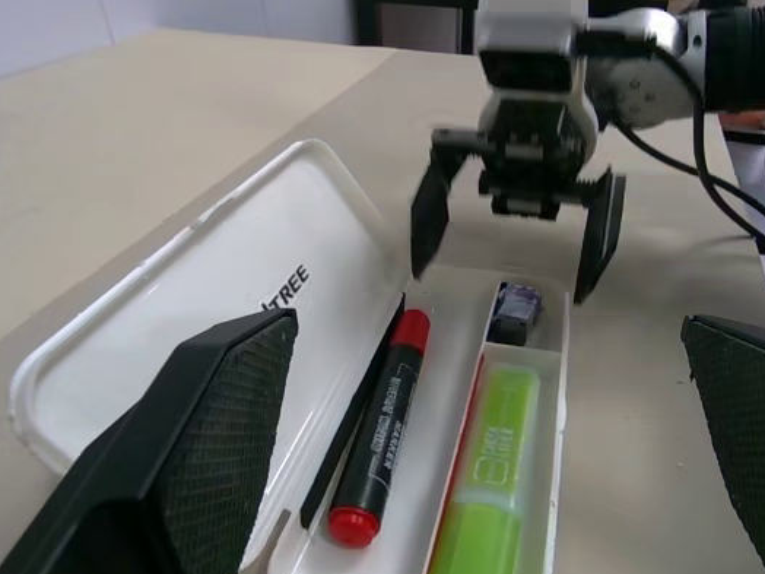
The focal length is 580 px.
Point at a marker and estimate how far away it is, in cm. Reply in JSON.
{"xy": [355, 517], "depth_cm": 20.2}
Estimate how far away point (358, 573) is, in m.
0.199
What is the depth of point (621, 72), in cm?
31.2
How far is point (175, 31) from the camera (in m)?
0.819
